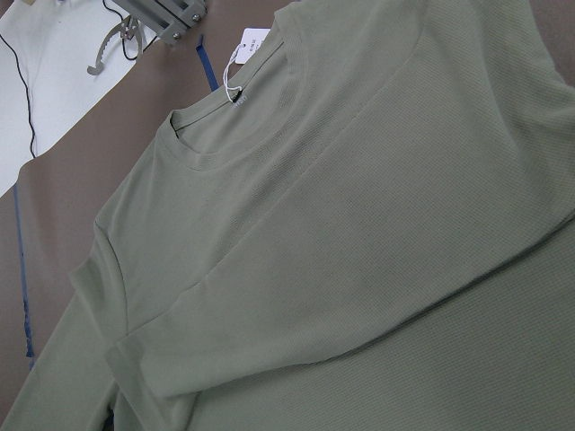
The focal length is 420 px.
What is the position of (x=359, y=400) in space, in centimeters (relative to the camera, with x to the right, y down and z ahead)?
(5.4, 14.1, 31.4)

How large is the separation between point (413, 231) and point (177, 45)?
37.5cm

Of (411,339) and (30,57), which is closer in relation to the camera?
(411,339)

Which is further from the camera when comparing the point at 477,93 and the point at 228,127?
the point at 228,127

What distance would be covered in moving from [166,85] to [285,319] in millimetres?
327

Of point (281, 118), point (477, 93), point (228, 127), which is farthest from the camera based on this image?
point (228, 127)

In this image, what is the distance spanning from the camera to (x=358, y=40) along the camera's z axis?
379mm

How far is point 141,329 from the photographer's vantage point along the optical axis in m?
0.449

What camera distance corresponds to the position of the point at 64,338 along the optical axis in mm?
518

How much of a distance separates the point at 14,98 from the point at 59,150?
490mm

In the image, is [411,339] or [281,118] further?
[281,118]

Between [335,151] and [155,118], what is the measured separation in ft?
0.847

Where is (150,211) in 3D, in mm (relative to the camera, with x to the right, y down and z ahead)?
(-160, -3, 481)

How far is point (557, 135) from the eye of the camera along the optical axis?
27.0 cm

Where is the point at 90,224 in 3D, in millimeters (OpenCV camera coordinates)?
(-258, 13, 539)

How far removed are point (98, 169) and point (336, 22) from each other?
359 mm

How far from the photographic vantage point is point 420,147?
0.327 m

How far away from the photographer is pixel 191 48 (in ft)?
1.635

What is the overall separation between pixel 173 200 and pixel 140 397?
20.7 cm

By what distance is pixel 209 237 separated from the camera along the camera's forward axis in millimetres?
425

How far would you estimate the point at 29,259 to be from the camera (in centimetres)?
59.8

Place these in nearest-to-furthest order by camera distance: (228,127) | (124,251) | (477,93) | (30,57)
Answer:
(477,93) < (228,127) < (124,251) < (30,57)

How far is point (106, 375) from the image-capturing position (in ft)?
1.533
